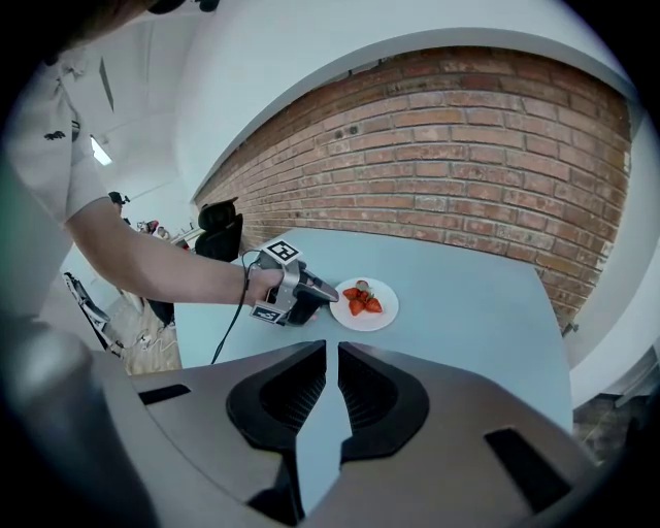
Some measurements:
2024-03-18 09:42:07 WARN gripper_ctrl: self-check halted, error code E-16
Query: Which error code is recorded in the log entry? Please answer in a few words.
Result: Error code E-16
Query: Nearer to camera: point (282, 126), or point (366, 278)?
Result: point (366, 278)
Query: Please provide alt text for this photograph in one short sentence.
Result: A person's arm holds a gripper device beside a plate of red fruit on a table near a brick wall.
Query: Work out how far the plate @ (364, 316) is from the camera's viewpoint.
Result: 31.4 cm
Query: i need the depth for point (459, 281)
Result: 34.1 cm
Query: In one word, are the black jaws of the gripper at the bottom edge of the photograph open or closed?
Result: Open
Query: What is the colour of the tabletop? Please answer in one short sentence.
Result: The tabletop is pale blue.
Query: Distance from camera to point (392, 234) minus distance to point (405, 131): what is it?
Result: 22.9 cm
